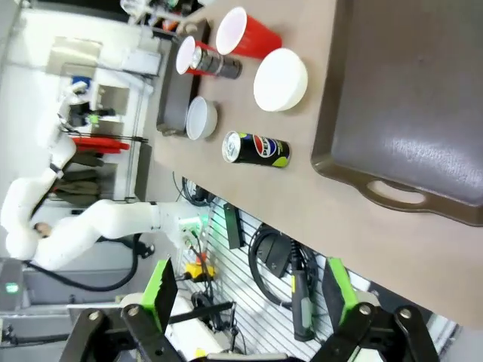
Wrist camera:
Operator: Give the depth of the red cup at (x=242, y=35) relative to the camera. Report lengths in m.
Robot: About 0.439 m.
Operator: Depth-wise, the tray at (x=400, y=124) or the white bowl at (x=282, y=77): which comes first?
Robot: The tray, it seems.
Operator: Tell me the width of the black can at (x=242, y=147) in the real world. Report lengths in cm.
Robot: Probably around 4.6 cm.
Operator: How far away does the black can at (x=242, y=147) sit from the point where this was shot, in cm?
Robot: 42.3 cm or so.
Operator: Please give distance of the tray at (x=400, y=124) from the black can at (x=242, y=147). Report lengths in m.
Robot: Roughly 0.236 m.
